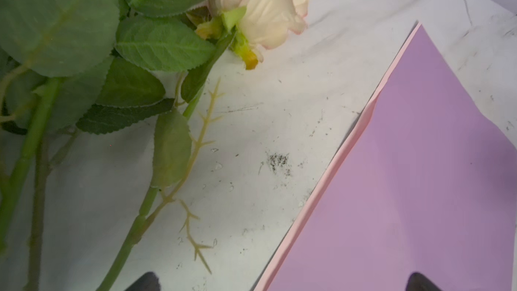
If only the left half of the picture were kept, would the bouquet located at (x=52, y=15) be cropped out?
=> No.
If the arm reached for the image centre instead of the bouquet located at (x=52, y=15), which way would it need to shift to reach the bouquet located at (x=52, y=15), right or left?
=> Left.
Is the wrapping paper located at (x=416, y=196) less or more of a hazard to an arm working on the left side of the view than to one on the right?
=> Less.
